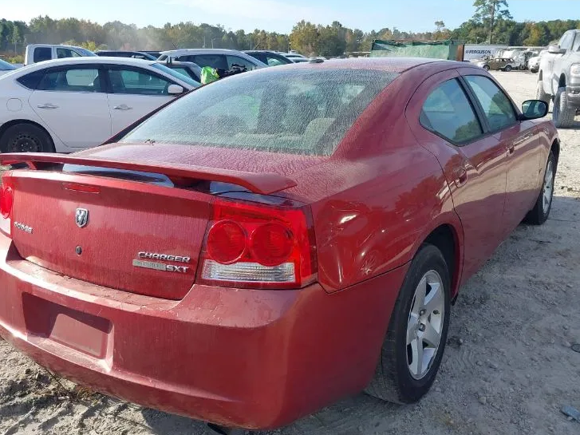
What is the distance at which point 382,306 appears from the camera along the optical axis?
227 centimetres

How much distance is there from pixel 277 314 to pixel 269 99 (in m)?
1.45

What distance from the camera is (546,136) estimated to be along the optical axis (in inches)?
193

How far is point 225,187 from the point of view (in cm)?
202

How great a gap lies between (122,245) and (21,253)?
66 centimetres

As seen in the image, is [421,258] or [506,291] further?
[506,291]

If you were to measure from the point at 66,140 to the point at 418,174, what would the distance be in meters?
6.55

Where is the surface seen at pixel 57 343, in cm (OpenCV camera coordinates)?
(-91, 49, 224)

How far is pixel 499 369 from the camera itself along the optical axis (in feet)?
9.71

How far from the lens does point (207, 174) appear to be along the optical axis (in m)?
1.91

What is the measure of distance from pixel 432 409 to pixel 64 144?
22.2 ft

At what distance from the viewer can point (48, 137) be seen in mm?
7882

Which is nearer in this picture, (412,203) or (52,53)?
(412,203)

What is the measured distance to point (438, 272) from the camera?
9.03 ft

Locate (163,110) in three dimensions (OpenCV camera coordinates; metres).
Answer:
(-0.74, -0.62, 3.30)

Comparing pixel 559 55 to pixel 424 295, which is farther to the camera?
pixel 559 55

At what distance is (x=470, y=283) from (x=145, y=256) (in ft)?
8.94

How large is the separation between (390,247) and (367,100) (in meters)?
0.81

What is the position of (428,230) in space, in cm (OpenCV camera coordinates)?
(63, 6, 256)

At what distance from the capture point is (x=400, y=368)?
2.43 metres

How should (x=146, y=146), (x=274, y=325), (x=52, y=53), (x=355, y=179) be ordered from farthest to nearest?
(x=52, y=53) → (x=146, y=146) → (x=355, y=179) → (x=274, y=325)

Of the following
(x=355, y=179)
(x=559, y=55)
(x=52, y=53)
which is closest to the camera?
(x=355, y=179)

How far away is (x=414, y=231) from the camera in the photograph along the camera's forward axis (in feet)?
7.99
